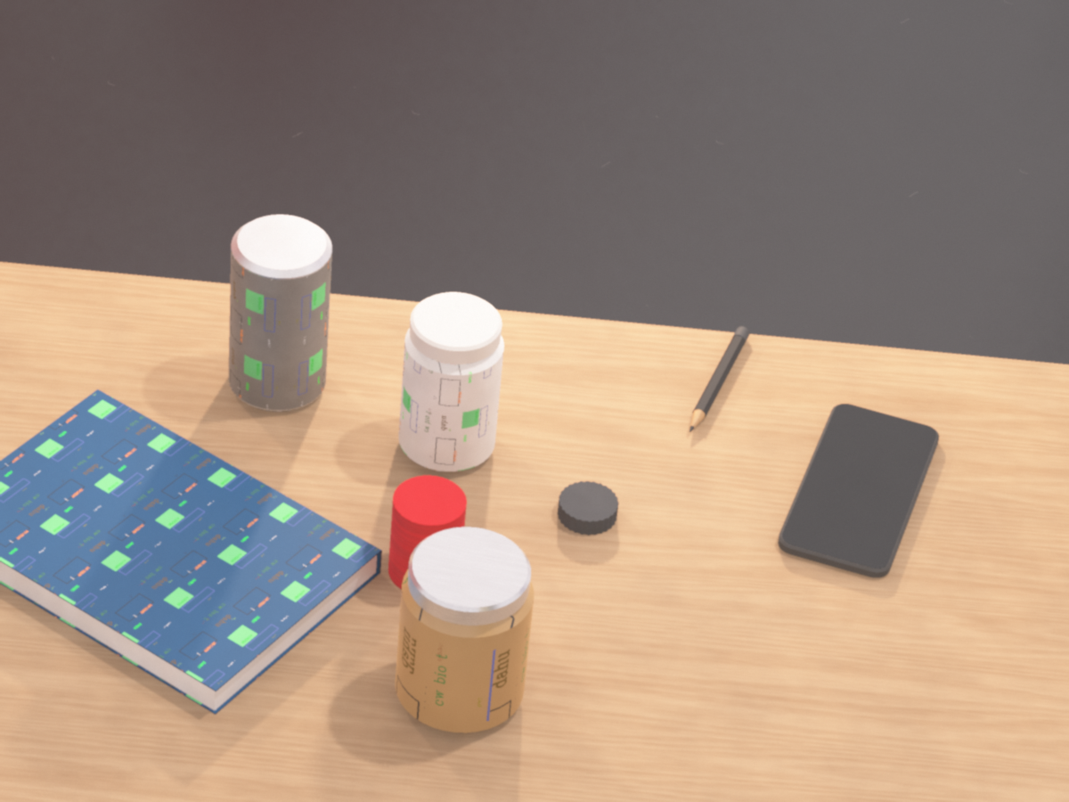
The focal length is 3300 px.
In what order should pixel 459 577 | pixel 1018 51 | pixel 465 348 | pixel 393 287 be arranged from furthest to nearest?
1. pixel 1018 51
2. pixel 393 287
3. pixel 465 348
4. pixel 459 577

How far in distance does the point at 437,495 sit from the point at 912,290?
1792 millimetres

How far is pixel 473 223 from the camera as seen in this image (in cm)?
381.9

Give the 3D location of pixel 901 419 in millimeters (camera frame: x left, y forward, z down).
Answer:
(-250, 2248, 12)

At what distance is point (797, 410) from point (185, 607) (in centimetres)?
46.8

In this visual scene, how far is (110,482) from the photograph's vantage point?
6.957 ft

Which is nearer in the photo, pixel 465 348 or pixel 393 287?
pixel 465 348

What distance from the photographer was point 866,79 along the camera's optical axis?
410.1cm

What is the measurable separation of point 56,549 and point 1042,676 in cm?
62.5

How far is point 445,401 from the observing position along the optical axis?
7.009ft

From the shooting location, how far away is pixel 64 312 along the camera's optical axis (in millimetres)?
2279

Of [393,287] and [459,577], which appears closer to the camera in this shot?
[459,577]

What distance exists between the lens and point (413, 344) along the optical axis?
2.130 meters

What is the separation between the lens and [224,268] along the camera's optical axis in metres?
3.720

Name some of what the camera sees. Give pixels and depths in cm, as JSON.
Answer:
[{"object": "jar", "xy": [451, 382], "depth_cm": 212.6}]

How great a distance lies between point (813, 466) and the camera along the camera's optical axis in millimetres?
2204

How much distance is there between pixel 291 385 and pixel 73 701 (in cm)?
30.0

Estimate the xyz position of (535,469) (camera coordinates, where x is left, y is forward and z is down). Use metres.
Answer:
(-0.001, 2.193, 0.045)
